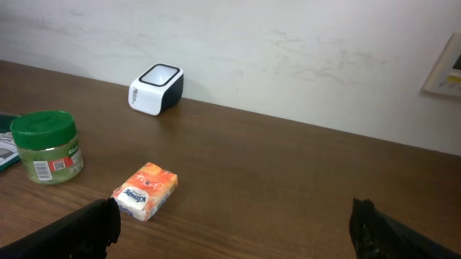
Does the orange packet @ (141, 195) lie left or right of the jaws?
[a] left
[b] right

a

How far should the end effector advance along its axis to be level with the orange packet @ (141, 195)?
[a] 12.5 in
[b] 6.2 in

b

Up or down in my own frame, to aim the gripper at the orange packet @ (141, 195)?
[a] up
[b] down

b

